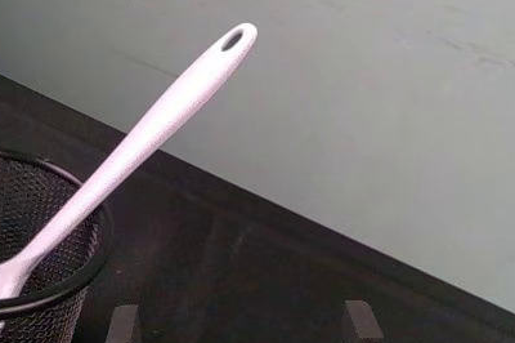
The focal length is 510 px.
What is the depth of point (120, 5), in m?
0.74
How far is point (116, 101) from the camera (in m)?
0.81
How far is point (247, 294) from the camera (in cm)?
34.1
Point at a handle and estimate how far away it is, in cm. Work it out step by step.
Pixel: (202, 79)
Edges: (20, 262), (255, 27)
Size in the image = √((255 - 20)² + (262 - 27)²) = 332 px
Actual size ≈ 12.9 cm
Depth = focal length × actual size / size in the image = 510 × 12.9 / 332 = 19.8 cm
